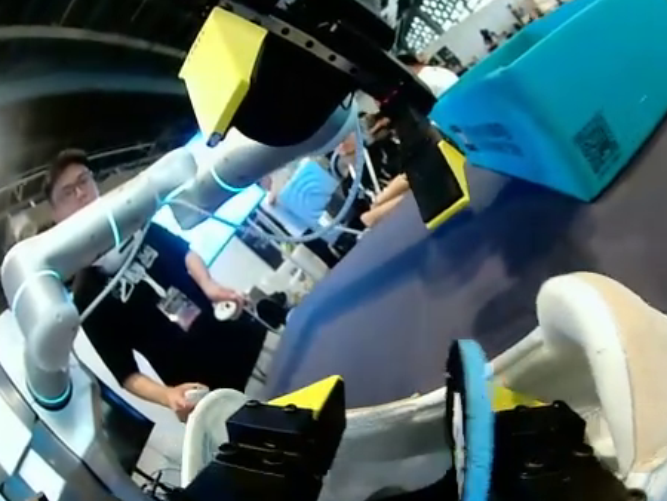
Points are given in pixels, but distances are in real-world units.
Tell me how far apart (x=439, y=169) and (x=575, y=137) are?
168 millimetres

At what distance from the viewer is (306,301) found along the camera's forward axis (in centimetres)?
90.6

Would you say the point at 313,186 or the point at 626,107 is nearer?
the point at 626,107

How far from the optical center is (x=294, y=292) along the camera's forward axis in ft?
14.581

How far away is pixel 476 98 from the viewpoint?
265 millimetres

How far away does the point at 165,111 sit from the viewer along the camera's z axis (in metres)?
5.249

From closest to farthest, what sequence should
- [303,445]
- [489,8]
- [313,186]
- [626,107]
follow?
[303,445], [626,107], [313,186], [489,8]

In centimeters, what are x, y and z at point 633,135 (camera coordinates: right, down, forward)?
(26.4, -11.5, 17.1)

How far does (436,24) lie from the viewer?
5731 millimetres

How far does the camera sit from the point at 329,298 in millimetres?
721

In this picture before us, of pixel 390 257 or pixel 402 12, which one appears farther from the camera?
pixel 402 12

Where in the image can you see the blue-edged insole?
(473, 451)

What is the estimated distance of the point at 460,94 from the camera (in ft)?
0.969

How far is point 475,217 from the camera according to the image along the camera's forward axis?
1.263 feet

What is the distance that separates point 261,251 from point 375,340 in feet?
15.775

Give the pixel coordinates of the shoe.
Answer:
[609,346]

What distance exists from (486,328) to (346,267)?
0.578m

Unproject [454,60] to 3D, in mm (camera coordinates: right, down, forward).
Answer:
(2546, -4562, 5967)

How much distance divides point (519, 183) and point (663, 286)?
267 millimetres
